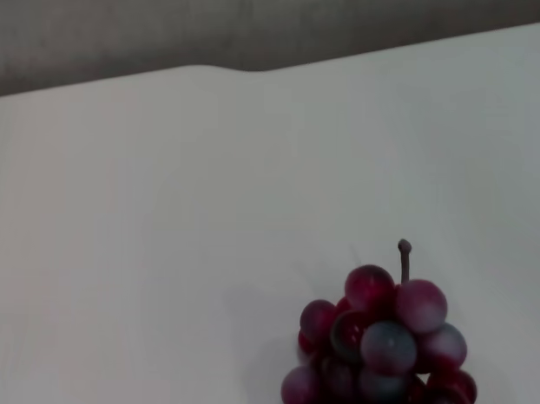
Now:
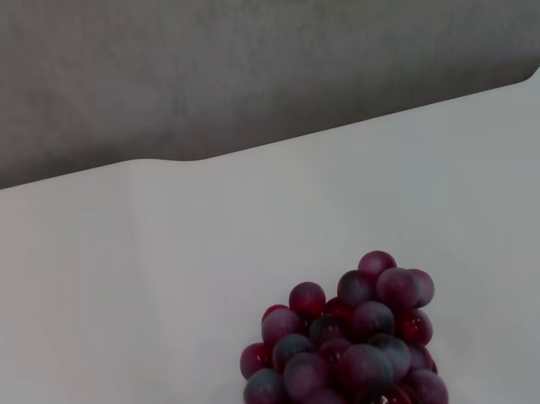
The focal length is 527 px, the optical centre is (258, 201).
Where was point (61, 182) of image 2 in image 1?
[121, 84]
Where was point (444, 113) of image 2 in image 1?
[526, 38]
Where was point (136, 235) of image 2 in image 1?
[198, 146]
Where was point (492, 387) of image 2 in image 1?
out of view
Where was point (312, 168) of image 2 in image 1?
[379, 89]
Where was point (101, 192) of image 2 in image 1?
[161, 98]
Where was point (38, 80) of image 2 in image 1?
out of view
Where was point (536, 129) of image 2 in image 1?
out of view
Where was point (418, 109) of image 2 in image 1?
[498, 31]
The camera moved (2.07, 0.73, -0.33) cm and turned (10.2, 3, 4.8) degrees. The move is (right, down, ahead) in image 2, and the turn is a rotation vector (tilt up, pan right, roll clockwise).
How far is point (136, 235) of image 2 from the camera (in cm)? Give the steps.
In image 1: (198, 146)
Lens distortion: small
With the camera's turn undone = (198, 146) rotated by (-10.2, -3, -4.8) degrees = (169, 246)
Parallax in x = 169 - 136 = 33 px
Pixels from centre = 169 - 258 = -89 px
Depth = (focal length * move right - pixels from centre * move ahead) / parallax = (527 * 2.07 - (-89) * (-0.33)) / 33 = (1090.89 - 29.37) / 33 = 1061.52 / 33 = 32.2 cm
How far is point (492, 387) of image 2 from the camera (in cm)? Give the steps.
In image 1: out of view, so can't triangulate
Estimated depth ≈ 23.8 cm
